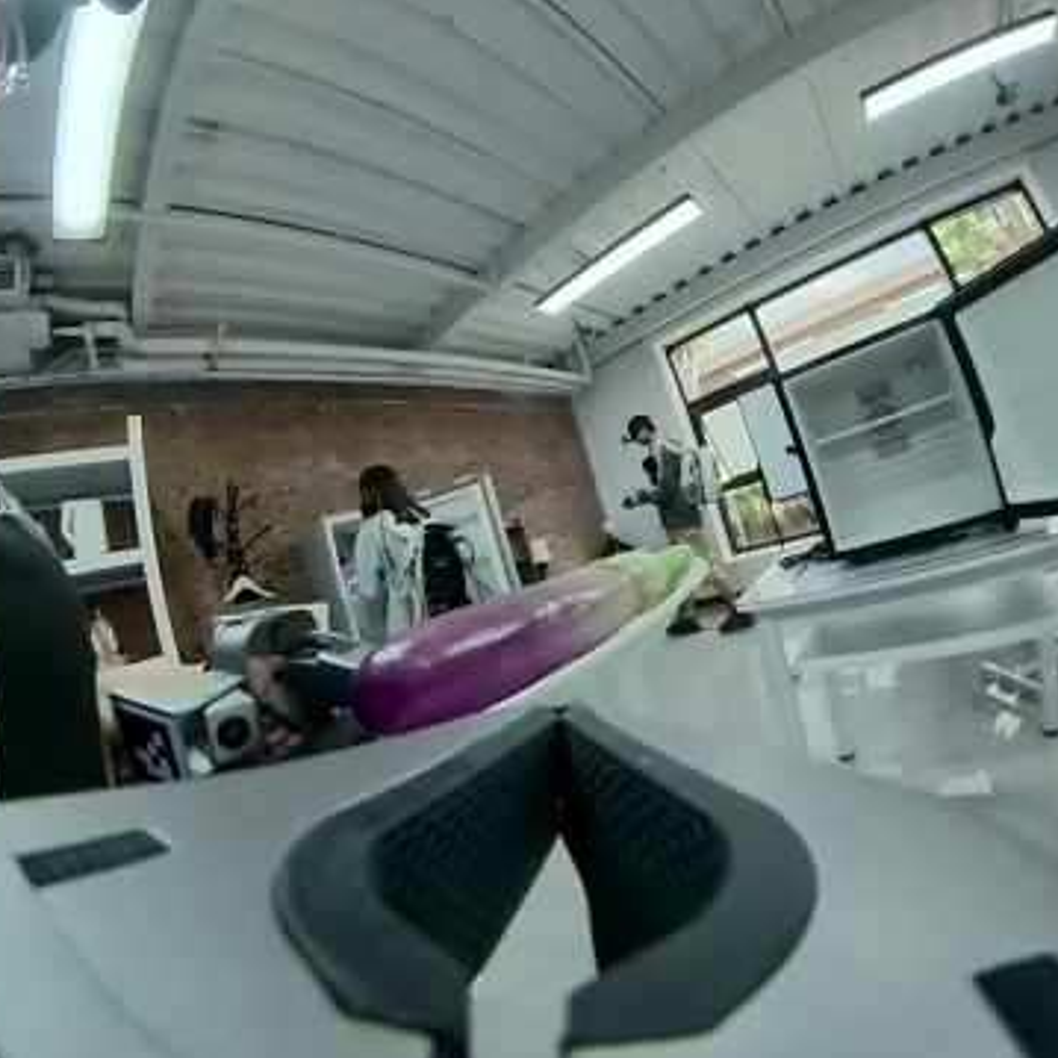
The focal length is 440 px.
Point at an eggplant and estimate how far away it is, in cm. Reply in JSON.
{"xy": [484, 652], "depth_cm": 17.4}
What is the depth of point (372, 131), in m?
1.478
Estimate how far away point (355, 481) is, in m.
2.778
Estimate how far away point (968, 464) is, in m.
0.889
